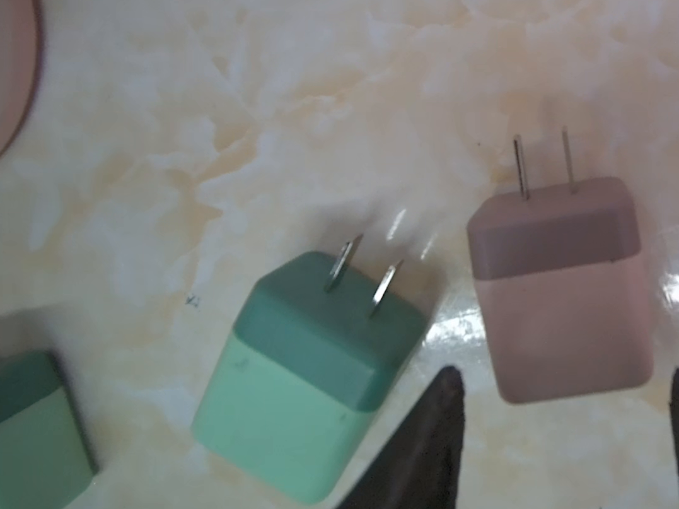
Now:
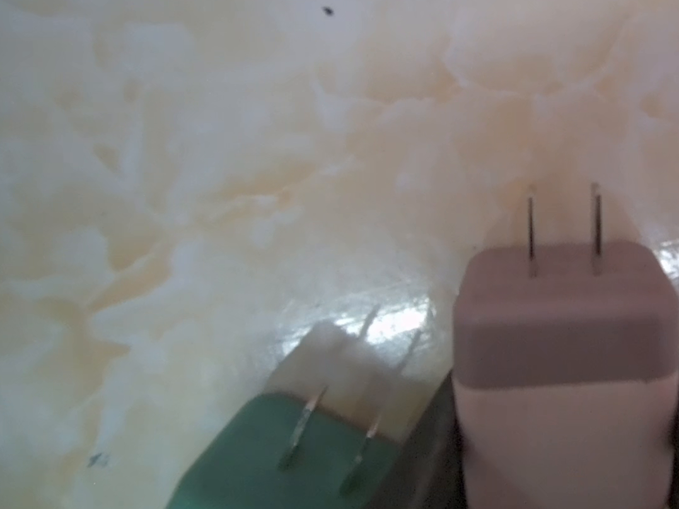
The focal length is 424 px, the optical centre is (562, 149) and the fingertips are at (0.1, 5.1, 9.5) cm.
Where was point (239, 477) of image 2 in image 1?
[295, 287]
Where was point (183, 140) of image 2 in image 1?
[273, 53]
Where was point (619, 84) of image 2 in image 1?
[593, 15]
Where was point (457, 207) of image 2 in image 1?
[467, 110]
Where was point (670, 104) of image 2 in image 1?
[634, 31]
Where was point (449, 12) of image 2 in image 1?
out of view
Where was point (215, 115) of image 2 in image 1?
[296, 35]
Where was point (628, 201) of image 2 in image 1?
[601, 109]
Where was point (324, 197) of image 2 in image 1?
[369, 98]
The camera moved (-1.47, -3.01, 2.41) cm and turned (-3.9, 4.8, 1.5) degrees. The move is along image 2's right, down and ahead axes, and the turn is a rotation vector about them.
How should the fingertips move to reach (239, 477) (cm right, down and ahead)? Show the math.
Match in image 1: (295, 287)
Lens distortion: small
With the camera's turn undone = (295, 287) rotated by (3.9, -4.8, -1.5) degrees = (252, 270)
Disparity in y = 270 − 477 = -207 px
Pixels from centre = 270 − 149 = 121 px
Depth = (focal length × move down − pixels from centre × move ahead) ÷ disparity = (424 × (-3.01) − 121 × 2.41) ÷ (-207) = (-1276.24 − 291.61) ÷ (-207) = -1567.85 ÷ (-207) = 7.6 cm
Right of the camera ≈ -5.8 cm
Down from the camera ≈ 5.5 cm
From the fingertips = (right, down, depth) − fingertips = (-5.8, 5.5, 7.6) − (0.1, 5.1, 9.5) = (-5.9, 0.4, -1.9) cm
Between the fingers? no
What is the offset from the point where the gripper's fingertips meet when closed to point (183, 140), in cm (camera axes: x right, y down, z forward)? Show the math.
Match in image 1: (273, 53)
Lens distortion: small
With the camera's turn undone = (273, 53) rotated by (3.9, -4.8, -1.5) degrees = (209, 24)
Disparity in y = 24 − 140 = -116 px
Pixels from centre = 24 − 149 = -125 px
Depth = (focal length × move down − pixels from centre × move ahead) ÷ disparity = (424 × (-3.01) − (-125) × 2.41) ÷ (-116) = (-1276.24 − (-301.25)) ÷ (-116) = -974.99 ÷ (-116) = 8.4 cm
Right of the camera = (x − centre x) × depth ÷ focal length = (183 − 562) × 8.4 ÷ 424 = -7.5 cm
Down from the camera = (y − centre y) × depth ÷ focal length = (140 − 149) × 8.4 ÷ 424 = -0.2 cm
From the fingertips = (right, down, depth) − fingertips = (-7.5, -0.2, 8.4) − (0.1, 5.1, 9.5) = (-7.6, -5.3, -1.1) cm
Between the fingers? no
